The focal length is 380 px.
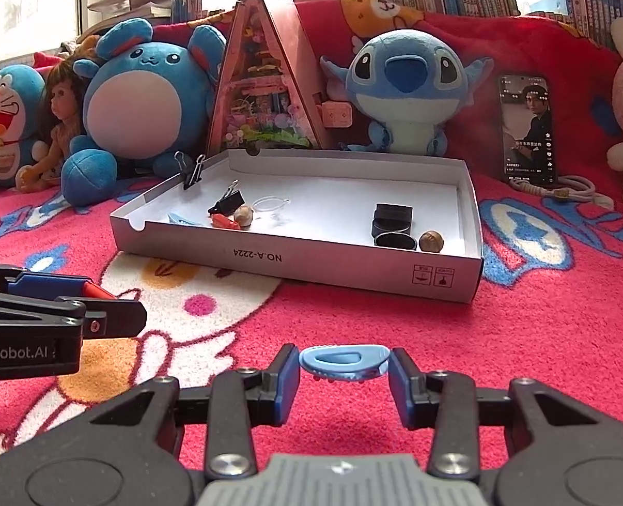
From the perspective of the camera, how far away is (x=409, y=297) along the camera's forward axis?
0.252 metres

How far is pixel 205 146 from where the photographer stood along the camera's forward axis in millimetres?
542

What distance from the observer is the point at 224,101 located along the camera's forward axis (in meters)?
0.485

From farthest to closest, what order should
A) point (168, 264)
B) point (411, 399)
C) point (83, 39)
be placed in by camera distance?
point (83, 39) > point (168, 264) > point (411, 399)

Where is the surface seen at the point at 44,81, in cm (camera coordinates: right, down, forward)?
(-52.0, -32.7, 55.3)

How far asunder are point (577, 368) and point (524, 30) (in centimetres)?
47.6

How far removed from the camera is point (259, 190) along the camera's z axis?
0.435m

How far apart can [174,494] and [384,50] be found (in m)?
0.450

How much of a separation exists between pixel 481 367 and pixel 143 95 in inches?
19.71

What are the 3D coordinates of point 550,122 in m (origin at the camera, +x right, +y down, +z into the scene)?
(0.323, -0.182, 0.431)

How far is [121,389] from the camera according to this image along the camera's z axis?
0.188m

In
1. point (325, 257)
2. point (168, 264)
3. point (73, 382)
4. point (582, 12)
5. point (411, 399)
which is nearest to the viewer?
point (411, 399)

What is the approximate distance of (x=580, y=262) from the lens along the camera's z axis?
10.61 inches

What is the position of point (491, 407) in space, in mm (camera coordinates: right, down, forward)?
(43, 38, 81)

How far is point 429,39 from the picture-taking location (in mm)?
390

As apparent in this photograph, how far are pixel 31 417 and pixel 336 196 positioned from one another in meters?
0.346

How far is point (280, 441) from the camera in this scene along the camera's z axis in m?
0.164

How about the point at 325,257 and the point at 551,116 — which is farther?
the point at 551,116

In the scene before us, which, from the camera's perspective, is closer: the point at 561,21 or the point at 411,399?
the point at 411,399

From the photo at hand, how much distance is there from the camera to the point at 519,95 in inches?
17.49

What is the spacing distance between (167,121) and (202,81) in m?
0.078

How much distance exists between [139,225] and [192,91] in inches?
10.65
